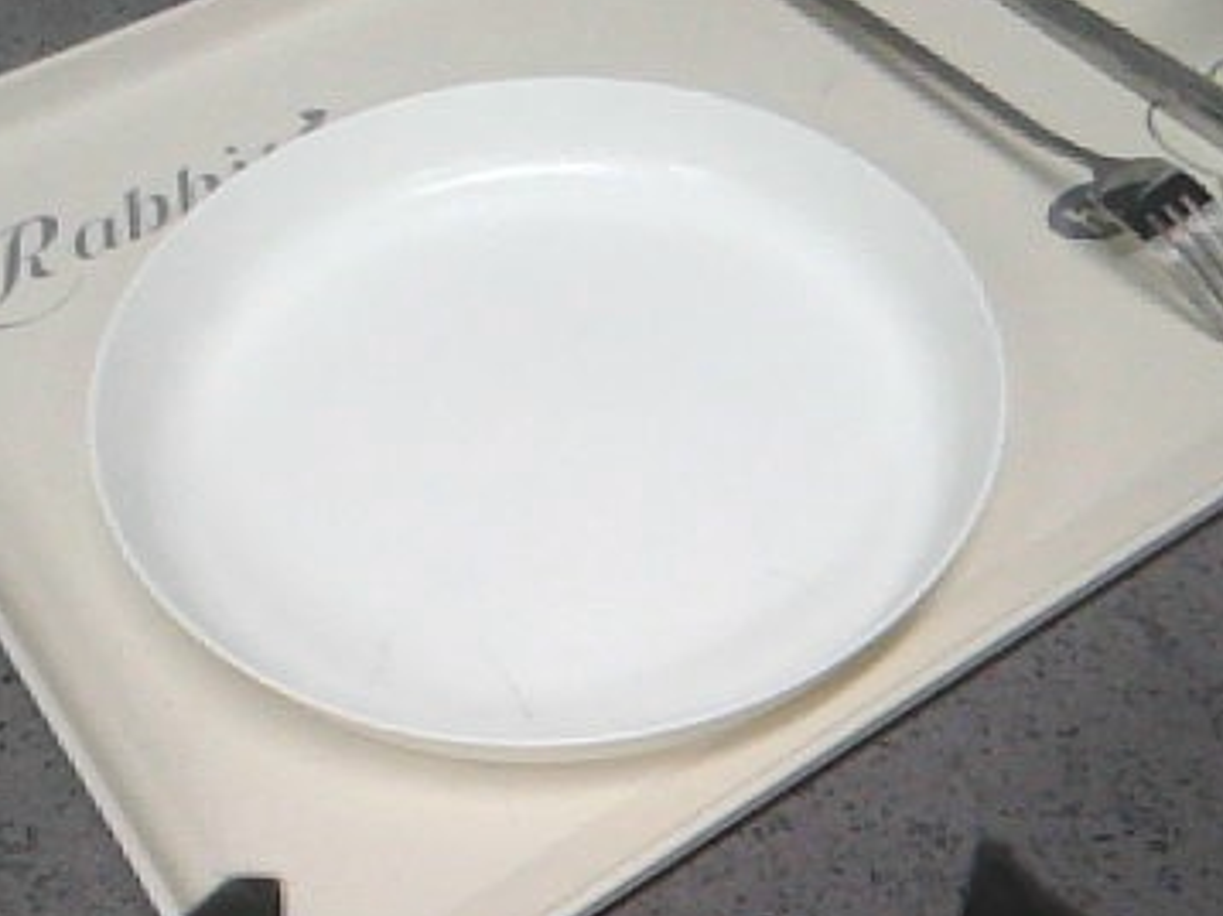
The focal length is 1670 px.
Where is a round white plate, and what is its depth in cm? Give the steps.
Location: (541, 418)
Opposite edges: (93, 418), (1002, 418)
Size in the image = 1002 - 93 = 909 px
Physical size ≈ 18.1 cm
Distance from the camera = focal length * physical size / size in the image = 1670 * 18.1 / 909 = 33.3 cm
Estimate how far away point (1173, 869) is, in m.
0.29
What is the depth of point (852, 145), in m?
0.41
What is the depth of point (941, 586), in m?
0.33
